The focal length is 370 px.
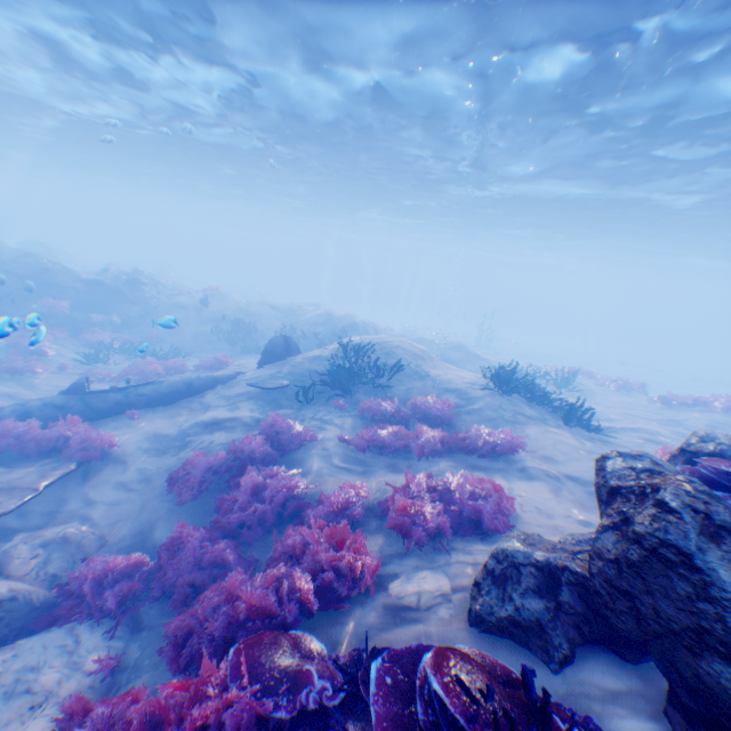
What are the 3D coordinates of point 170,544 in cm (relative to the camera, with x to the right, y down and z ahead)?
(-341, 313, 640)

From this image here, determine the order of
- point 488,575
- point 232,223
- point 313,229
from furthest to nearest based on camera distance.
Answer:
1. point 232,223
2. point 313,229
3. point 488,575

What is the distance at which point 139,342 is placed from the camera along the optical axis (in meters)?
19.9

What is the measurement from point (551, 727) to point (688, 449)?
4534mm

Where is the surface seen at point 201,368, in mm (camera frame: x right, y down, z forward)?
(-7052, 123, 15727)

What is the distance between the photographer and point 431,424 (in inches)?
401

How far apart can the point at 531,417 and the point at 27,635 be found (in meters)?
11.8

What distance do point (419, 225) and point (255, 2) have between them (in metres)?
34.9

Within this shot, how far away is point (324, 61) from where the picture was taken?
43.0 ft

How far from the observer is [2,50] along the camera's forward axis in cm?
1573

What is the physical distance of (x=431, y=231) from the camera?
4662 centimetres

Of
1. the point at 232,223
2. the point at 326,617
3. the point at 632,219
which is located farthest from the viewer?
the point at 232,223

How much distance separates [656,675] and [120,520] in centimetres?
884

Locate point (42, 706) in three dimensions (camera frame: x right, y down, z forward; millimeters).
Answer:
(-4049, 4278, 4586)

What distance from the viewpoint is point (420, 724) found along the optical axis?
254cm

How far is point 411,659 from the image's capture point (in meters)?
3.14

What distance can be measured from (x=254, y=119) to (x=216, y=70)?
14.8 ft

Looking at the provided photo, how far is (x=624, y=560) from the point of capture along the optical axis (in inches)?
120

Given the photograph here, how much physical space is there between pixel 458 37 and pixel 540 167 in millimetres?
11537

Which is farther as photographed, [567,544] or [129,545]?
[129,545]

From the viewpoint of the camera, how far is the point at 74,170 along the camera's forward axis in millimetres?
40469

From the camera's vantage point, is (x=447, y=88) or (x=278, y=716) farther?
(x=447, y=88)

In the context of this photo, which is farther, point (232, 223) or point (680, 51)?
point (232, 223)
